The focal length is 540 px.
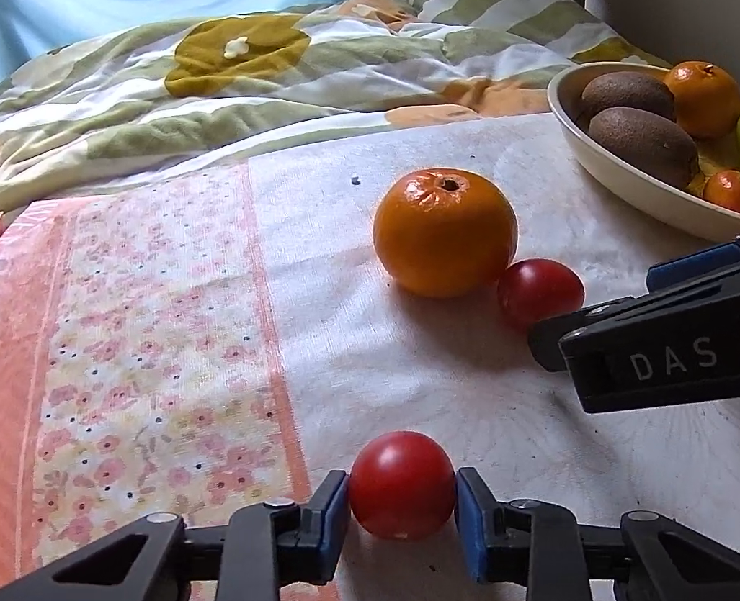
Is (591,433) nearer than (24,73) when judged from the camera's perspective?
Yes

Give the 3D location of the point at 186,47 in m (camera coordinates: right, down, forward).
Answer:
(-0.333, -0.462, 0.855)

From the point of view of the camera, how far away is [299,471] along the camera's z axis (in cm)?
16.8

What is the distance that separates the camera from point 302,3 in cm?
128.3

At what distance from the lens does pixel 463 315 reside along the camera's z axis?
210 mm

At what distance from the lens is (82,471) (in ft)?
0.554

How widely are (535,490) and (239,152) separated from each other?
585mm

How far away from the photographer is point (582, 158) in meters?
0.258

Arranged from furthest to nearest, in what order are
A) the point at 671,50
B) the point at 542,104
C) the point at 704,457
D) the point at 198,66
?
the point at 671,50
the point at 198,66
the point at 542,104
the point at 704,457

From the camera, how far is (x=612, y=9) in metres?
1.147

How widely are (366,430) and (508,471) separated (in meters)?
0.049

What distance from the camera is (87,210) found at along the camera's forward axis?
28.4cm

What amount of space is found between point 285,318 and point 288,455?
0.062 m

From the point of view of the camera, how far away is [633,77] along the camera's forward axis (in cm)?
28.2

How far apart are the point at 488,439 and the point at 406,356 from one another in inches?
1.76

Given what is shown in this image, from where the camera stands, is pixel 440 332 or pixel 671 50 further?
pixel 671 50

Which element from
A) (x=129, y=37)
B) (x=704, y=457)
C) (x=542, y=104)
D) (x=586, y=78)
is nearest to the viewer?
(x=704, y=457)

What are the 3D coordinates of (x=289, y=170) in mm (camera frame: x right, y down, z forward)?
(-45, -74, 294)

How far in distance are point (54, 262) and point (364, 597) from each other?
233 millimetres

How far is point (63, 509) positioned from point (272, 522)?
0.115 metres

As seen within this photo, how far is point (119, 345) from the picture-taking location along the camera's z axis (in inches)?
8.29

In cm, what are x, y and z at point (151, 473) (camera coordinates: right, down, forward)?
(-7.6, 5.8, 16.8)

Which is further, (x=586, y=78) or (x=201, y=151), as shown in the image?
(x=201, y=151)
